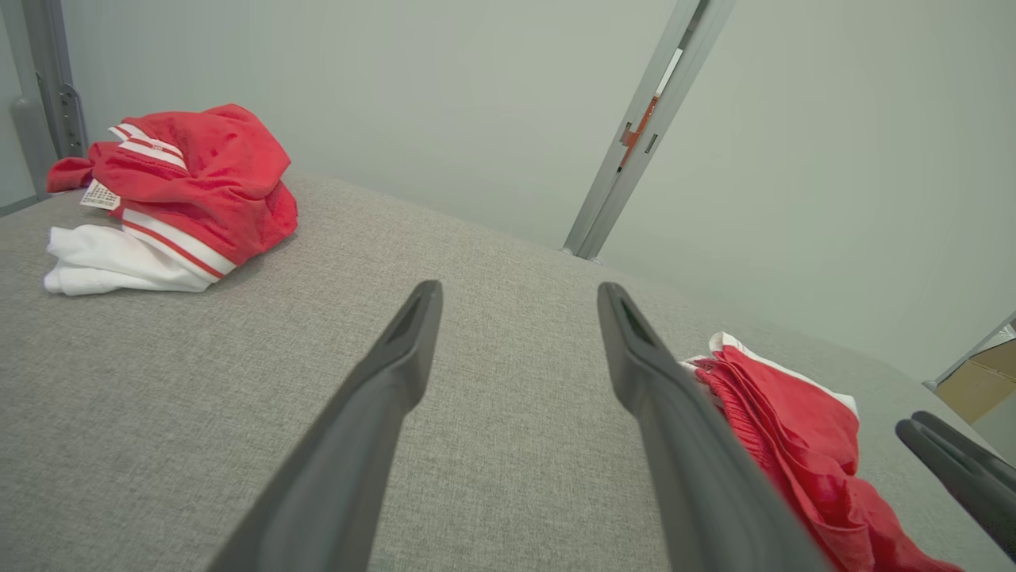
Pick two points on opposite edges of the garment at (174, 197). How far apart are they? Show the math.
Actual size ≈ 14.7 cm
Edge pixels: (101, 244), (272, 136)
Apparent size = √((272 - 101)² + (244 - 136)²) = 202 px
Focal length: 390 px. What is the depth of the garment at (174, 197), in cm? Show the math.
Distance = focal length × actual size / apparent size = 390 × 14.7 / 202 = 28.4 cm
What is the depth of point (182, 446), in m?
0.169
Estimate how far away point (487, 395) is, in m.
0.244
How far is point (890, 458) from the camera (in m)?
0.333
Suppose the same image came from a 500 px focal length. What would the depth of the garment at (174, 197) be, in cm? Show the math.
Distance = focal length × actual size / apparent size = 500 × 14.7 / 202 = 36.4 cm
